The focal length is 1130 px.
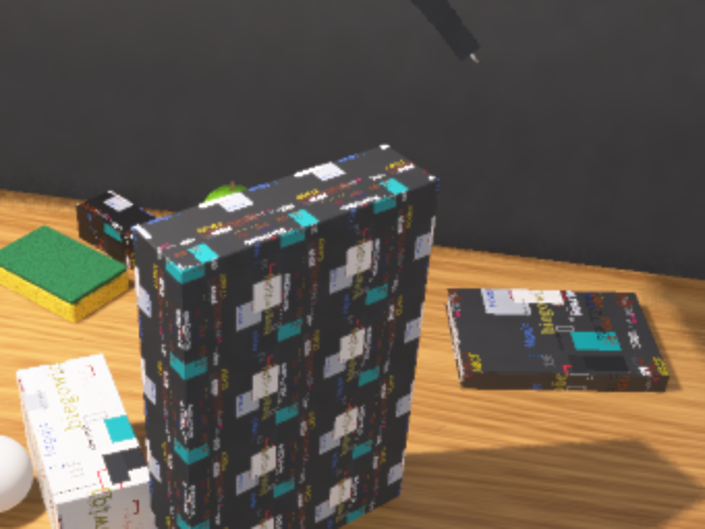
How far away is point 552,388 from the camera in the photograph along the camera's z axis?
0.982m

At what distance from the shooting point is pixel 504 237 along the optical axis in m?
1.462

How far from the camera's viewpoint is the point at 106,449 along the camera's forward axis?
781 mm

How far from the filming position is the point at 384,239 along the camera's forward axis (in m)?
0.703

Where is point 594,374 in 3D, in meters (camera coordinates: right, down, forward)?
(0.209, 0.095, 0.976)

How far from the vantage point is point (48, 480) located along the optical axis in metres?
0.755

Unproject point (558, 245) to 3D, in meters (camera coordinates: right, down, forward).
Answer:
(0.264, -0.023, 1.457)

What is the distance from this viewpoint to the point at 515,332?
1.017 metres

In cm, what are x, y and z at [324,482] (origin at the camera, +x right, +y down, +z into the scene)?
(-2.0, 15.4, 79.2)

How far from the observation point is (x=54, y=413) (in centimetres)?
80.8

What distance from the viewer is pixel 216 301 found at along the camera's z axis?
25.09 inches

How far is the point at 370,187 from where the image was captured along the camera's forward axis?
0.695 m
